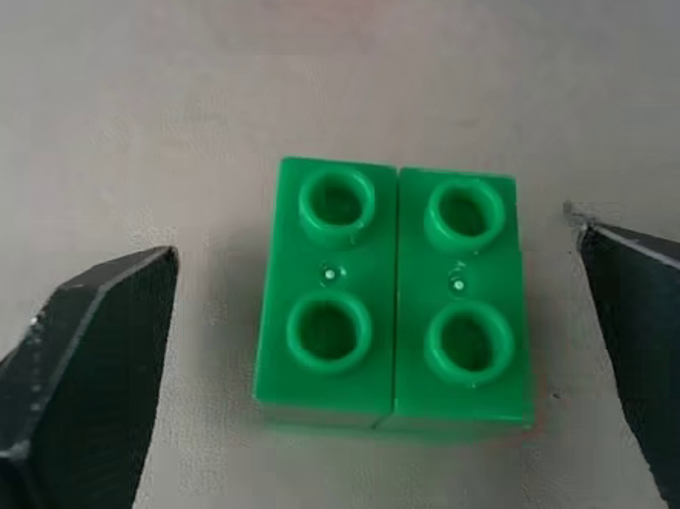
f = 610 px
the point at x=432, y=172 distance from lens: 89 millimetres
the point at x=436, y=29 depth: 130 millimetres
viewer distance to the point at x=154, y=68: 123 millimetres
the point at x=424, y=411 distance from viewpoint: 77 millimetres
